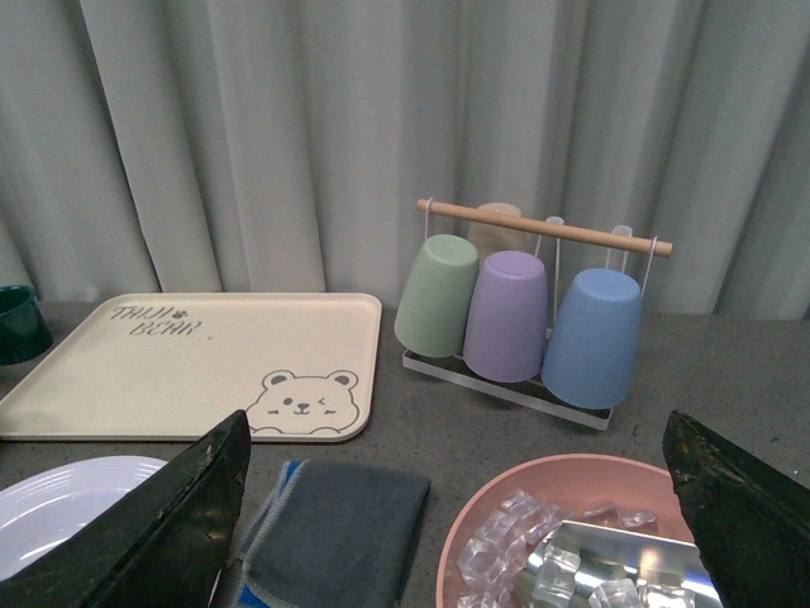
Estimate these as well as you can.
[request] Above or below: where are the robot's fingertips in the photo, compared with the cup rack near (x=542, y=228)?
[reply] Below.
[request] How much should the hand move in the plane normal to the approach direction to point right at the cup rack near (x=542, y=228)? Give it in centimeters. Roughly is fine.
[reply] 13 centimeters to the right; 11 centimeters down.
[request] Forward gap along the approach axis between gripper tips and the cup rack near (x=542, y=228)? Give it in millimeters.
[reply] 397 millimeters.
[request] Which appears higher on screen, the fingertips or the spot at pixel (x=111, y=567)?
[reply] The fingertips.
